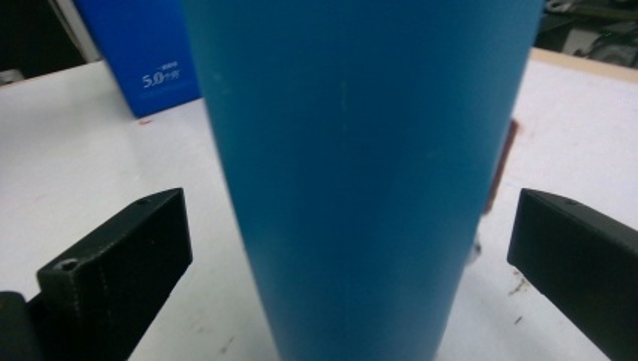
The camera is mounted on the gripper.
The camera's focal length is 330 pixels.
Please report the distance between the lens and the blue box at <152, 62>. Reply in plain English. Answer: Approximately 284 millimetres.
Please report the distance between the lens and point <161, 65>. Reply in plain English. Answer: Approximately 290 millimetres.
Please report the distance between the lens and point <178, 97>. Reply in plain English. Answer: Approximately 312 millimetres.
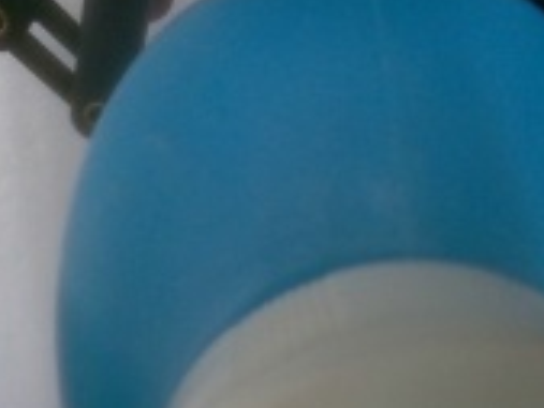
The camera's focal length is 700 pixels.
Please report the distance between the lens and point <88, 30>. Reply in plain English. Answer: Approximately 116 millimetres.
Please report the distance between the lens and point <53, 136>. Reply in plain English. Answer: Approximately 249 millimetres.
Please report the distance between the lens and point <88, 81>. Reply in plain English. Answer: Approximately 119 millimetres.
